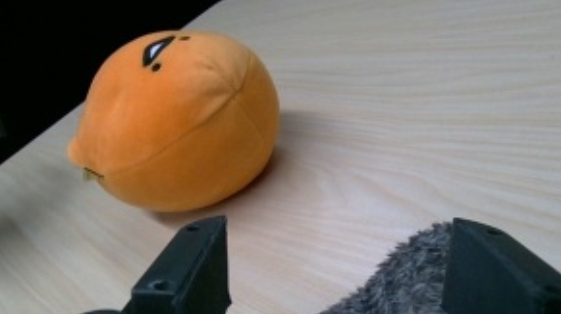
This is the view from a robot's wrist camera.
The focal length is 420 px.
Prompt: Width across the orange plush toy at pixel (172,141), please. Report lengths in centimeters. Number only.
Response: 11.5

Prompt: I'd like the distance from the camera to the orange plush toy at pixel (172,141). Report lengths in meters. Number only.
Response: 0.230

